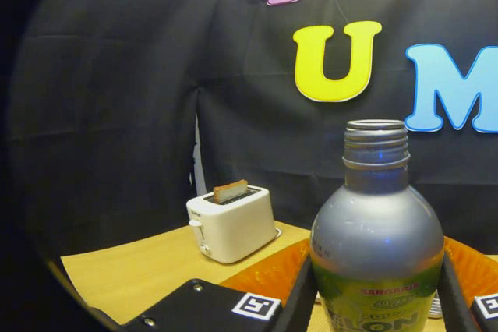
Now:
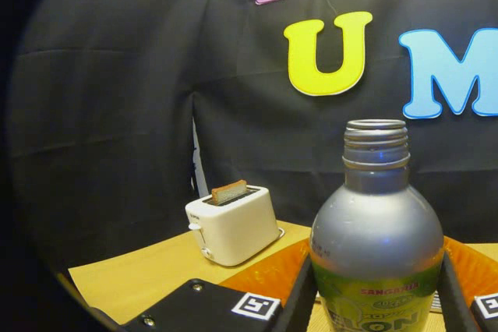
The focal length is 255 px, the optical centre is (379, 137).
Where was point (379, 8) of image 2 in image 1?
[389, 18]
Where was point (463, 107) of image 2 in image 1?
[463, 122]
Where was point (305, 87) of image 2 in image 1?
[310, 92]
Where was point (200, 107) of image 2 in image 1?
[204, 104]
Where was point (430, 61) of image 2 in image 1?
[435, 75]
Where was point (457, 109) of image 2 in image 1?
[457, 124]
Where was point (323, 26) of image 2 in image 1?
[333, 33]
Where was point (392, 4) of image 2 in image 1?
[402, 15]
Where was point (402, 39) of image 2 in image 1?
[409, 52]
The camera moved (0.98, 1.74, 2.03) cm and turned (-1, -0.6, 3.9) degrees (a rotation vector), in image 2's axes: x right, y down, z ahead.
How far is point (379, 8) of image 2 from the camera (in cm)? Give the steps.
In image 1: (389, 18)
Lens distortion: too large to triangulate
Estimated depth ≈ 69.5 cm
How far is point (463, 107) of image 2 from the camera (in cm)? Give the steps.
In image 1: (463, 122)
Lens distortion: too large to triangulate
Estimated depth ≈ 63.6 cm
